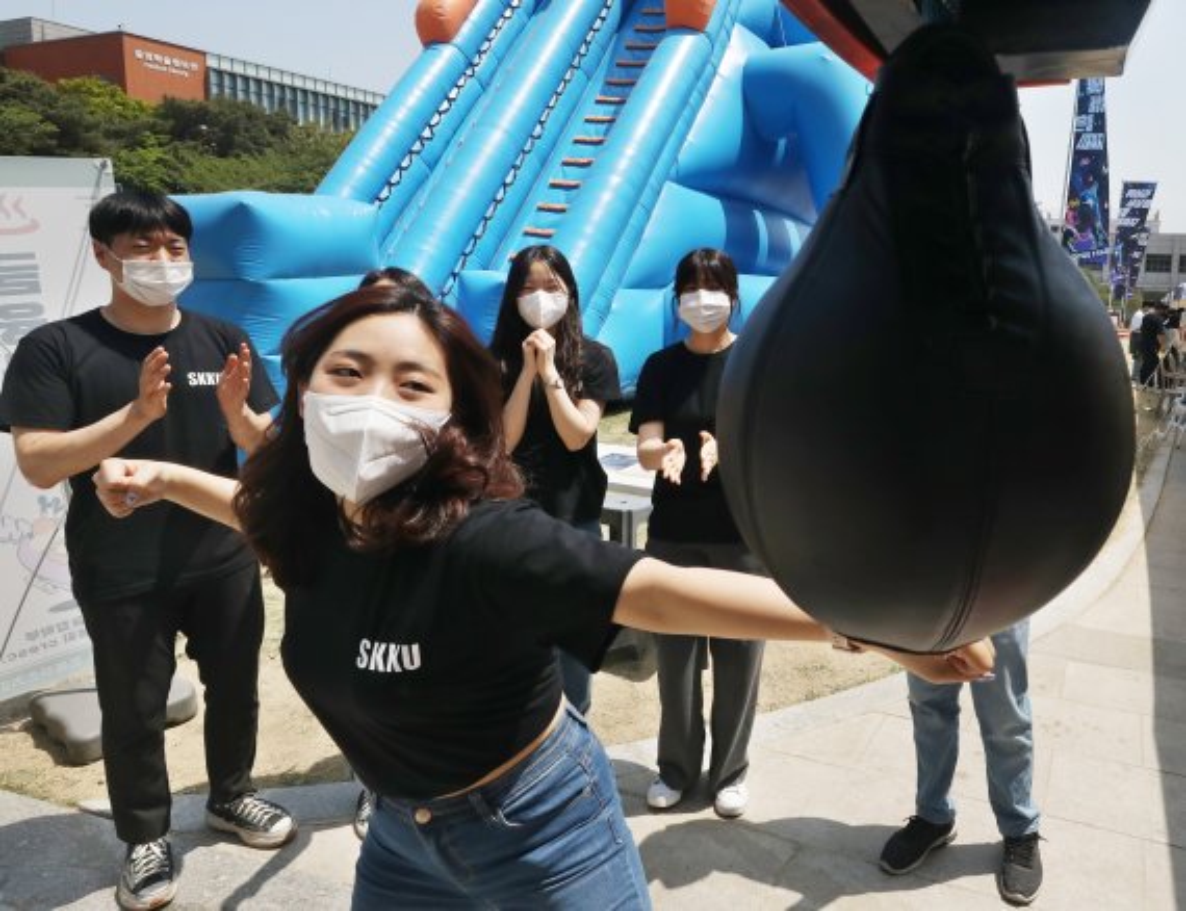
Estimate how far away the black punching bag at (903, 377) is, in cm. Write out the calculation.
Opposite edges: (926, 27), (926, 653)
Real size: about 40.0 cm
Size in the image = 653 - 27 = 626 px
Focal length: about 970 px
Depth = focal length * real size / size in the image = 970 * 40.0 / 626 = 62.0 cm
